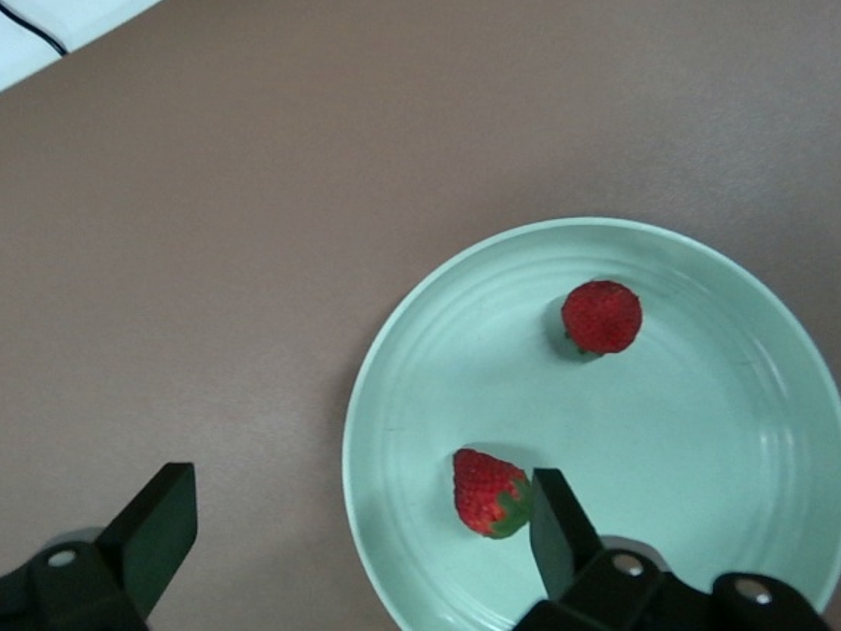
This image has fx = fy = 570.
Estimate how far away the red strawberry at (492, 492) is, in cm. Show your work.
Actual span ≈ 3.0 cm
Endpoints: (492, 458), (492, 537)
Span in the image = 537 - 458 = 79 px
Depth = focal length · actual span / span in the image = 570 · 3.0 / 79 = 21.6 cm
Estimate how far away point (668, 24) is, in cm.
26.6
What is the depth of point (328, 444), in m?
0.260
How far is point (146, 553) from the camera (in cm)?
12.1
